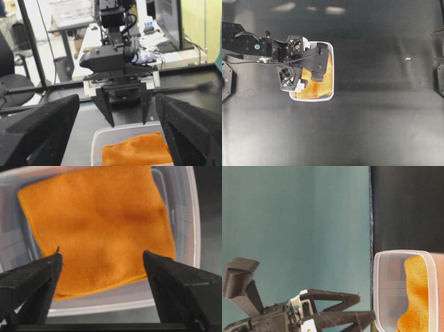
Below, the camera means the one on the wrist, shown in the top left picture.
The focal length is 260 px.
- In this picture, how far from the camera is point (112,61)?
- roughly 47.8 centimetres
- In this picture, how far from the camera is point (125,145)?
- roughly 52.1 centimetres
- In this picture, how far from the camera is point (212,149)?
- roughly 8.0 centimetres
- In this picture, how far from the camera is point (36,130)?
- roughly 9.2 centimetres
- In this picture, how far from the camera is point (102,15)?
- roughly 53.2 centimetres
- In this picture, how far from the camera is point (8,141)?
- roughly 8.1 centimetres
